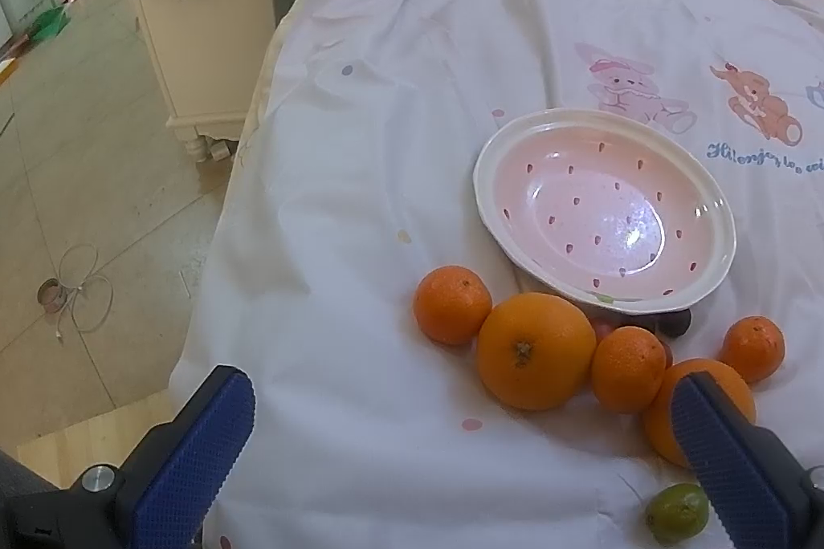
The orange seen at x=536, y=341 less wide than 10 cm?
yes
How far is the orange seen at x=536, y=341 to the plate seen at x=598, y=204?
About 17.3 cm, straight-line.
